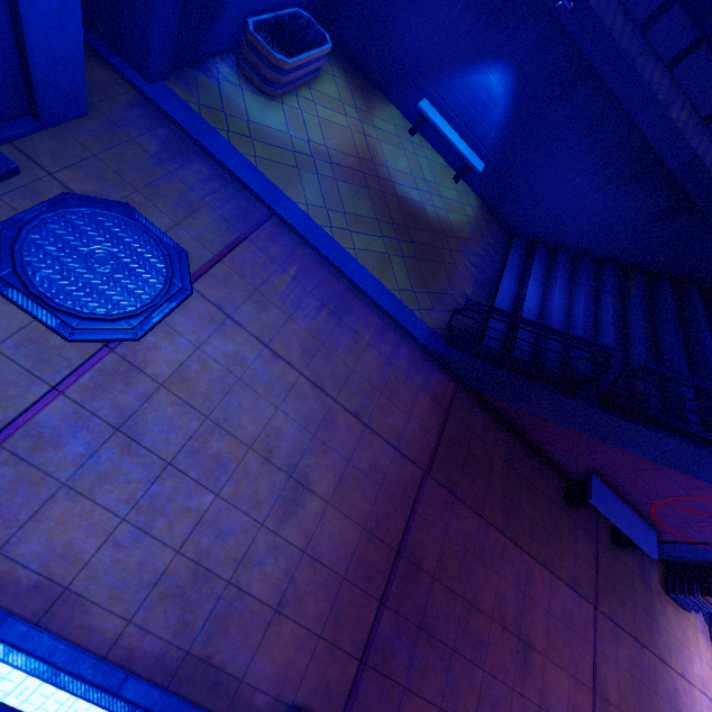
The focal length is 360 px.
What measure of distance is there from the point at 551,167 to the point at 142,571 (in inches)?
481

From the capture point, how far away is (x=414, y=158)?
9896 millimetres

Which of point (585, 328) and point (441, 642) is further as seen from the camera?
point (585, 328)

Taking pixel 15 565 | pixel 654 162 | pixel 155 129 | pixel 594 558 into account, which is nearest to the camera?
pixel 15 565

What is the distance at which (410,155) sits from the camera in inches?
387

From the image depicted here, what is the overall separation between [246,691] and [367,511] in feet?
8.06

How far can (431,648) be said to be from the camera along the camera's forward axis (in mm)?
5274

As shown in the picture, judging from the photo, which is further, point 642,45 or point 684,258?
point 684,258

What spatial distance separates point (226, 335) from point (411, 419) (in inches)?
140

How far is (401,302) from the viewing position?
293 inches

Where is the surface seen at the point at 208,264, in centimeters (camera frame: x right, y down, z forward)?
(-228, -142, 556)

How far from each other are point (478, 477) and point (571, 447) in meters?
2.41

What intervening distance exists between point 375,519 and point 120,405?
12.7 feet

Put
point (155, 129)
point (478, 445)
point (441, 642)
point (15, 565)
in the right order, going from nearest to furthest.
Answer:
1. point (15, 565)
2. point (441, 642)
3. point (155, 129)
4. point (478, 445)

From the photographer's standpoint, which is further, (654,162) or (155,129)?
(654,162)

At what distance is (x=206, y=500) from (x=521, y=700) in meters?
6.01

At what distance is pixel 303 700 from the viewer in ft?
13.8

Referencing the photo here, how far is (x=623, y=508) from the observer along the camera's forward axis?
8006mm

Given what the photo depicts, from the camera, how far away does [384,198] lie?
848 cm

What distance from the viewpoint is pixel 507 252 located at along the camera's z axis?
1079cm

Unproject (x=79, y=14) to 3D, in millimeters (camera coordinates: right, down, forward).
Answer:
(-3299, -4079, 4285)

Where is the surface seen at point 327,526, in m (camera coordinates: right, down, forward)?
(-0.40, 2.41, 5.10)

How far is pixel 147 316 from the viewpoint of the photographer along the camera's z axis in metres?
4.74
